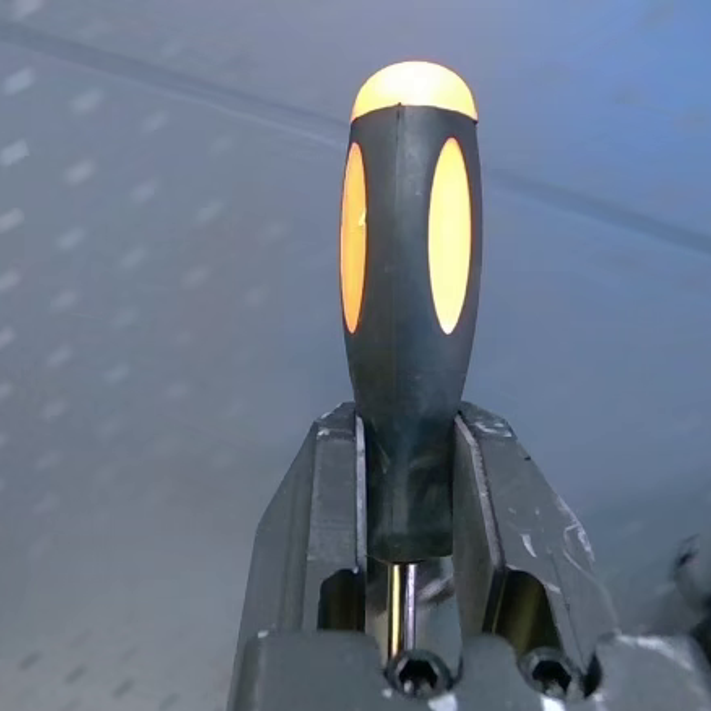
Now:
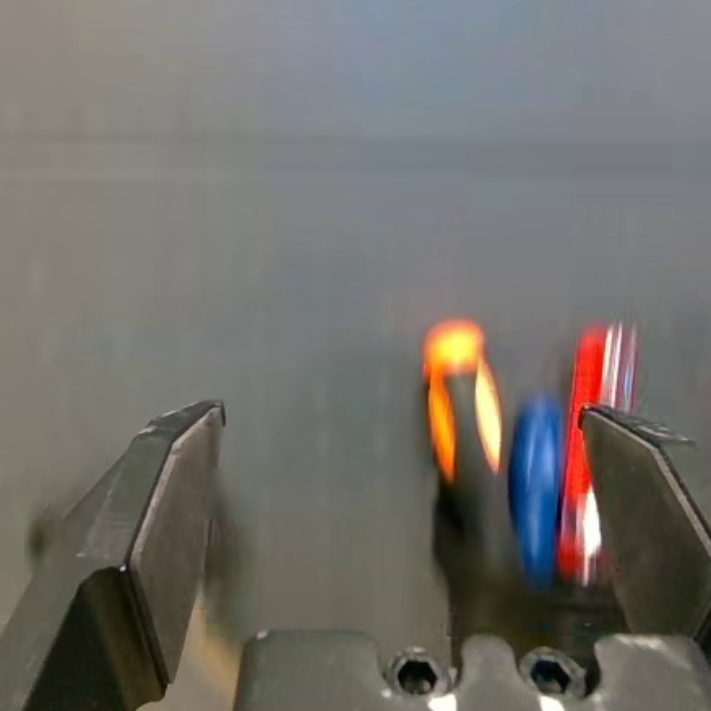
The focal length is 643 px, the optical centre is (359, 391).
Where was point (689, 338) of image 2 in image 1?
out of view
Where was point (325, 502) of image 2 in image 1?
hidden
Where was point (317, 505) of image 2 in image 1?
hidden
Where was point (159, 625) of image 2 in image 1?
on the gripper
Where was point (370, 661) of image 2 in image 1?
on the gripper
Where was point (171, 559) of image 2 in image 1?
on the gripper
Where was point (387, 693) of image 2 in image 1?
on the gripper
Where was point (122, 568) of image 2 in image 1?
on the gripper
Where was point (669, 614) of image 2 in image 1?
on the gripper
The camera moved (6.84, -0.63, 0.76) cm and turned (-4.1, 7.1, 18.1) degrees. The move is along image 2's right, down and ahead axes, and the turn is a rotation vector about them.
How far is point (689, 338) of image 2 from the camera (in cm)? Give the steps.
Same point in image 1: out of view, so can't triangulate
Depth by eye ≈ 27.4 cm
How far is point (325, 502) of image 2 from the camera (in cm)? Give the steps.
Same point in image 1: hidden, so can't triangulate
Depth by eye ≈ 27.6 cm
